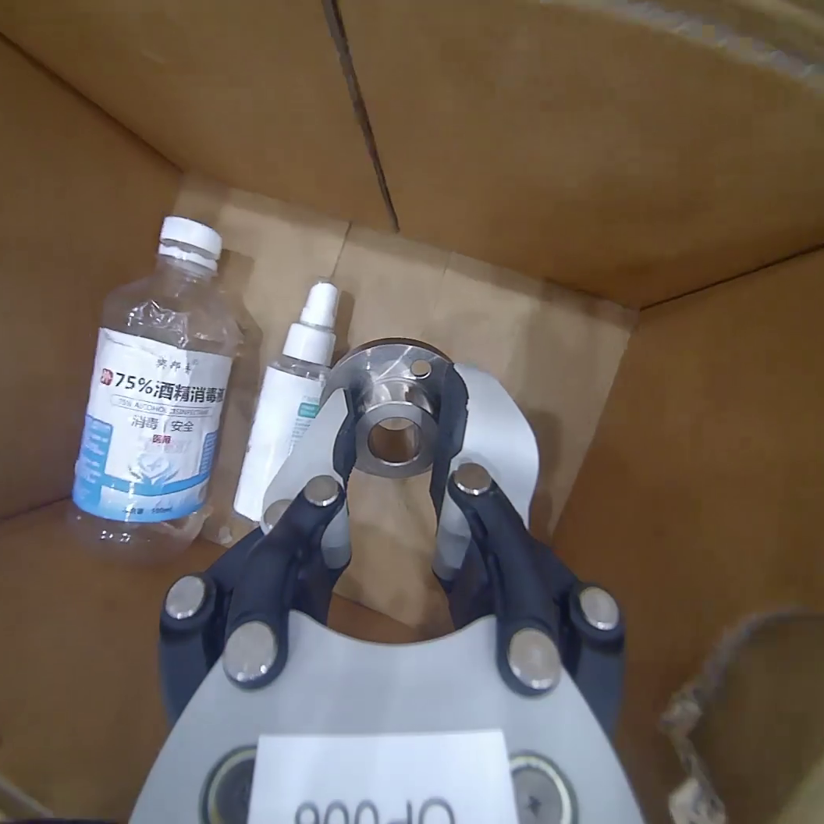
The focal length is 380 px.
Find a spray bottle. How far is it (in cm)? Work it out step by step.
Pixel: (289, 413)
Opposite edges: (255, 520), (322, 281)
Apparent size = √((322 - 255)² + (520 - 281)²) = 248 px
Actual size ≈ 13.2 cm
Depth = focal length · actual size / apparent size = 380 · 13.2 / 248 = 20.2 cm
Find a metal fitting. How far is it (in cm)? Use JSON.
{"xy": [392, 391], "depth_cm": 12.4}
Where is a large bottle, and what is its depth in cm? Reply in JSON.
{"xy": [150, 407], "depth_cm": 17.7}
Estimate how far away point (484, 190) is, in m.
0.134
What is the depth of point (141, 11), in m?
0.090
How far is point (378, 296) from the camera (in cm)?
21.6
